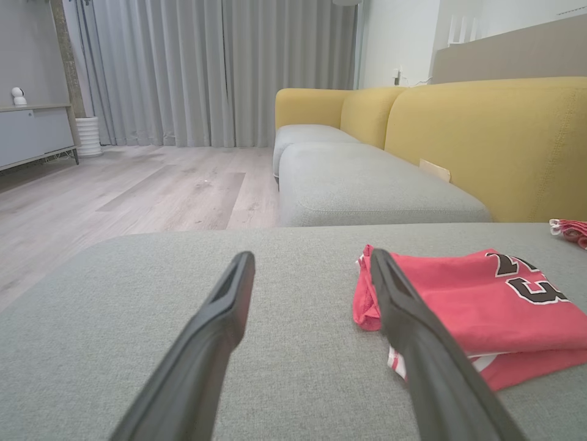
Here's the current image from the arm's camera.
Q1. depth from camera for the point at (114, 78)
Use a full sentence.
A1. The camera is separated from the point at (114, 78) by 3499 mm.

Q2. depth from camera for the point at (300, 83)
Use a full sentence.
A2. The camera is separated from the point at (300, 83) by 3661 mm.

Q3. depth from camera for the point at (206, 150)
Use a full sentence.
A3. The camera is separated from the point at (206, 150) by 3568 mm.

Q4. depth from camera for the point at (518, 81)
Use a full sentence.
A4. The camera is separated from the point at (518, 81) by 838 mm.

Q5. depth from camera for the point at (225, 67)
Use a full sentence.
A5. The camera is separated from the point at (225, 67) by 3541 mm.

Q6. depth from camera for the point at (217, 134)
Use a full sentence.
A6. The camera is separated from the point at (217, 134) by 3812 mm.

